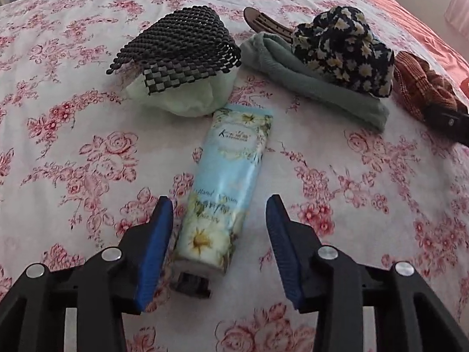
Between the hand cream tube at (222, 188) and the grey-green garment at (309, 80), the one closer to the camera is the hand cream tube.
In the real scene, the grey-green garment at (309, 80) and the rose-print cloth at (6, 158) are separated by two hundred ten millimetres, point to point.
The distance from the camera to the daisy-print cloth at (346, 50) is one hundred forty-nine millimetres.
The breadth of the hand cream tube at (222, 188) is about twenty-seven millimetres.
